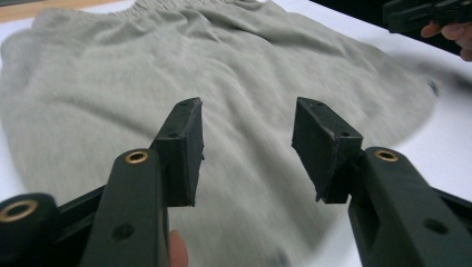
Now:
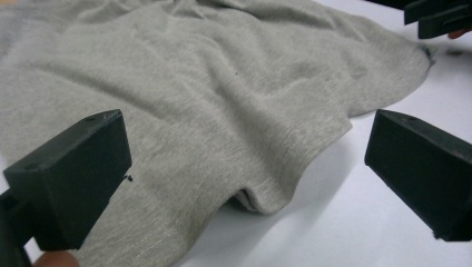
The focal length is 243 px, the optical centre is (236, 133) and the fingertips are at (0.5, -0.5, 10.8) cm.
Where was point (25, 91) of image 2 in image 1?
[50, 128]
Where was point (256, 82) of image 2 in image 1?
[274, 118]
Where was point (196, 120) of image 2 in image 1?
[222, 163]
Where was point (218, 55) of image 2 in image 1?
[235, 84]
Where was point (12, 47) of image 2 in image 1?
[33, 76]
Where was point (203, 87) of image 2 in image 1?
[223, 122]
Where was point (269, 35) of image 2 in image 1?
[283, 62]
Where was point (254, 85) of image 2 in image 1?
[273, 121]
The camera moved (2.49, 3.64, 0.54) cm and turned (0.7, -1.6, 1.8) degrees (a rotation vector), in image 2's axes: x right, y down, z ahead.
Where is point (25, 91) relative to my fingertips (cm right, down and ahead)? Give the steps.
In image 1: (50, 128)
Lens distortion: small
Corrected for the turn = (50, 128) rotated by (-0.7, 1.6, -1.8) degrees = (61, 137)
Disparity in y = 137 - 91 = 46 px
Pixels from centre = 137 - 133 = 4 px
Depth = (focal length × move down - pixels from centre × move ahead) / disparity = (243 × 3.64 - 4 × 0.54) / 46 = (884.52 - 2.16) / 46 = 882.36 / 46 = 19.2 cm
Right of the camera ≈ -16.9 cm
Down from the camera ≈ -3.4 cm
Offset = (right, down, depth) - fingertips = (-16.9, -3.4, 19.2) - (0.5, -0.5, 10.8) = (-17.4, -2.9, 8.4) cm
Is that point where the fingertips would close? no
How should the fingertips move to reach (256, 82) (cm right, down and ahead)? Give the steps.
In image 1: (274, 118)
Lens distortion: small
Corrected for the turn = (274, 118) rotated by (-0.7, 1.6, -1.8) degrees = (281, 120)
Disparity in y = 120 - 82 = 38 px
Pixels from centre = 120 - 133 = -13 px
Depth = (focal length × move down - pixels from centre × move ahead) / disparity = (243 × 3.64 - (-13) × 0.54) / 38 = (884.52 - (-7.02)) / 38 = 891.54 / 38 = 23.5 cm
Right of the camera = (x - centre x) × depth / focal length = (256 - 236) × 23.5 / 243 = 1.9 cm
Down from the camera = (y - centre y) × depth / focal length = (82 - 133) × 23.5 / 243 = -4.9 cm
Offset = (right, down, depth) - fingertips = (1.9, -4.9, 23.5) - (0.5, -0.5, 10.8) = (1.4, -4.4, 12.7) cm
Is that point where the fingertips would close? no
